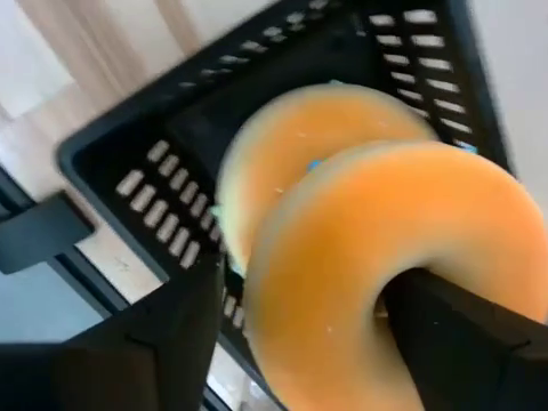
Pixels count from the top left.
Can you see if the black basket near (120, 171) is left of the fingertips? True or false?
true

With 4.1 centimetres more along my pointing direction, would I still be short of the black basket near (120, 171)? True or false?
false

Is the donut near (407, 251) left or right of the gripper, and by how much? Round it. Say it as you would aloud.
right two centimetres

